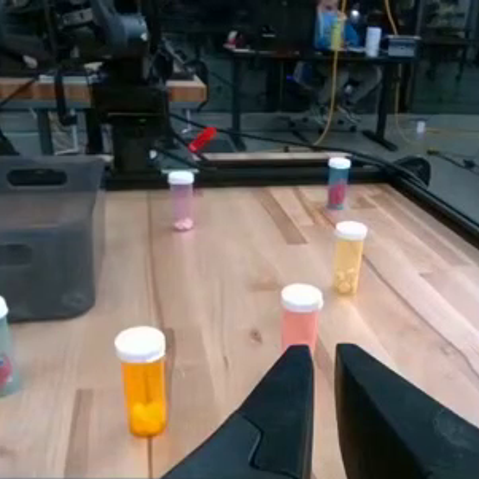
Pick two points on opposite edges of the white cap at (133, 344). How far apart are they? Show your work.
True span: about 2.6 cm
Edges: (115, 344), (164, 344)
Span in pixels = 164 - 115 = 49 px
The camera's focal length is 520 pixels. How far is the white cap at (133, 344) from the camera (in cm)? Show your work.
Distance = focal length * true span / span in pixels = 520 * 2.6 / 49 = 27.6 cm
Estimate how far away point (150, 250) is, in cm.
52.6
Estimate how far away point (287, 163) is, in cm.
78.1
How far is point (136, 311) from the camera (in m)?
0.420
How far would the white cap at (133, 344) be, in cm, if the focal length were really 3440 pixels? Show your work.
Distance = focal length * true span / span in pixels = 3440 * 2.6 / 49 = 182.5 cm
